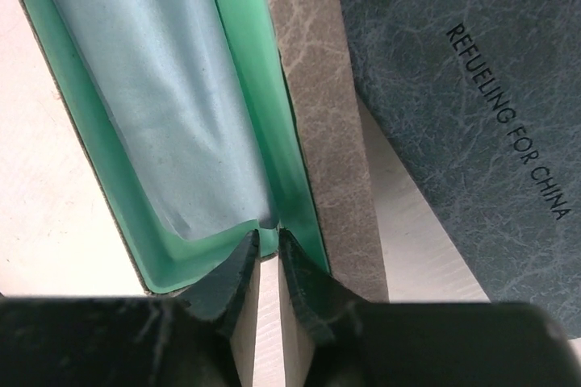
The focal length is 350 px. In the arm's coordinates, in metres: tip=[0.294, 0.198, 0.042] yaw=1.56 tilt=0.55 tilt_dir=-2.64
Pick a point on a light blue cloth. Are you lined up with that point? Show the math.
Light blue cloth: at (151, 42)
Going straight down, the gripper lands at: (271, 234)
Error right in the image ~ -0.047 m
Error up in the image ~ 0.077 m
Image right, in the arm's axes = (cos(yaw), sin(yaw)) = (cos(1.56), sin(1.56)) = (0.011, 1.000)
Image up, in the arm's axes = (-sin(yaw), cos(yaw)) = (-1.000, 0.011)
Move = error right * image right + error up * image up = -0.047 * (0.011, 1.000) + 0.077 * (-1.000, 0.011) = (-0.078, -0.046) m
Goal = tip + move = (0.294, 0.198) + (-0.078, -0.046) = (0.216, 0.152) m
Distance to move = sqrt((-0.078)**2 + (-0.046)**2) = 0.091 m
Lined up (within 0.02 m)? 0.091 >= 0.02, so no
